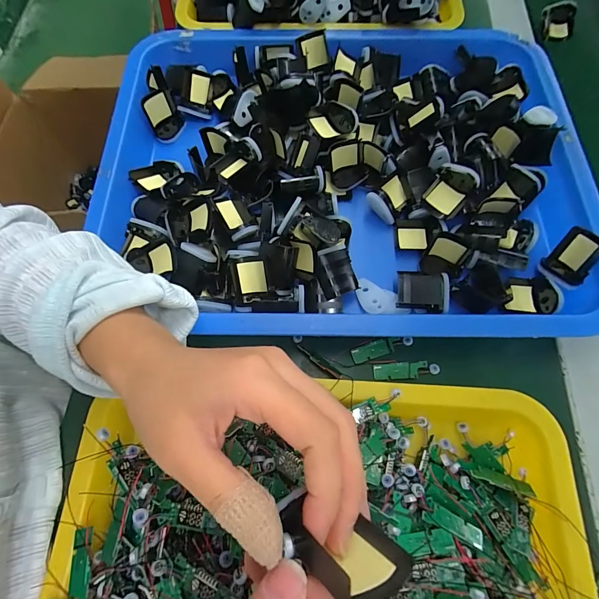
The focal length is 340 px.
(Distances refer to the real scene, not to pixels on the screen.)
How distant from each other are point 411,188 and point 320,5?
239mm

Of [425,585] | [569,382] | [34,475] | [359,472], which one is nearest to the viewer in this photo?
[359,472]

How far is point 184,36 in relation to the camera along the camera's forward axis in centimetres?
38.0

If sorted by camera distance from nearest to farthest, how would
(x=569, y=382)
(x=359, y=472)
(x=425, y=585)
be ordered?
(x=359, y=472)
(x=425, y=585)
(x=569, y=382)

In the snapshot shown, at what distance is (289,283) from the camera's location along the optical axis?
29.0 centimetres

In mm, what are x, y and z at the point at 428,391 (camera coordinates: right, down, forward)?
(93, 67, 250)

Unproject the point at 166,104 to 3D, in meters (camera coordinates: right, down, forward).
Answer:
(-0.137, -0.200, 0.355)

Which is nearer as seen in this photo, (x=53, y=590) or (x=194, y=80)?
(x=53, y=590)

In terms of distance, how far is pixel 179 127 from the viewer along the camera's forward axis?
373 mm

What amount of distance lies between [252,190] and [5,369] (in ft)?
0.77

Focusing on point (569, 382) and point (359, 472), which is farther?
point (569, 382)

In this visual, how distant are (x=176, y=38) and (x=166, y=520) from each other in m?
0.45

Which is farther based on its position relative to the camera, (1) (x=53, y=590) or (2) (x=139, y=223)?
(2) (x=139, y=223)

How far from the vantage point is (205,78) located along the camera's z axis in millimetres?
364

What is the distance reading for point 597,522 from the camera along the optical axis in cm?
24.3

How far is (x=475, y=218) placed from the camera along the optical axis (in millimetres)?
314

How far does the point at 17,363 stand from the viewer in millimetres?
247

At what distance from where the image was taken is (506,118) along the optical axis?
330 mm

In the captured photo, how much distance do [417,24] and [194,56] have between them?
249 mm

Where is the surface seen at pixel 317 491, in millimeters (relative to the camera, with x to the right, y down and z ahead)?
(7, 69, 122)

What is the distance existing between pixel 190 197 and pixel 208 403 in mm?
225

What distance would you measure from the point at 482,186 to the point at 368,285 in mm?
132

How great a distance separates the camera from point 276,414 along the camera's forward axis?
0.13 metres
